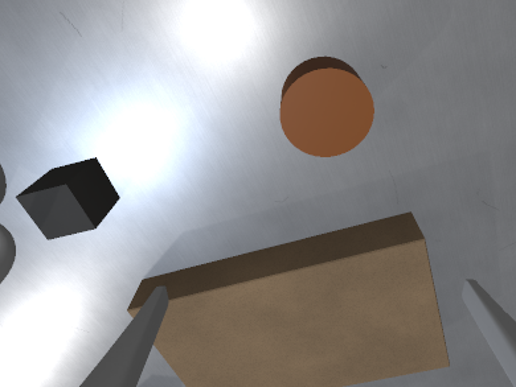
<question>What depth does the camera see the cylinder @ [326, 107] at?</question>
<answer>168 millimetres</answer>
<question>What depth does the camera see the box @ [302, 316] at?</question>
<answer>255 millimetres</answer>
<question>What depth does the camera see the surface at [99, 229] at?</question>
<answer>265 millimetres</answer>
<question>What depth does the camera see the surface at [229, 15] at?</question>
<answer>174 millimetres</answer>
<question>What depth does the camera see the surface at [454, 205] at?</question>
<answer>227 millimetres</answer>
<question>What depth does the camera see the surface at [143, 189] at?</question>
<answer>242 millimetres</answer>
